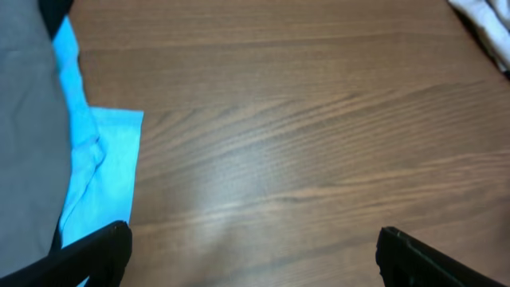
Query: In the picture, do the jaws of the gripper sit to the left or to the right of the grey cloth at <34, 123>?
Result: right
Query: In this view, are the fingertips located to the left of the light-blue garment at <105, 127>? Answer yes or no.
Result: no
Query: After the gripper moves 0.26 meters in its pointing direction, are the fingertips beyond the point level with the light-blue garment at <105, 127>? Answer yes or no.
Result: yes
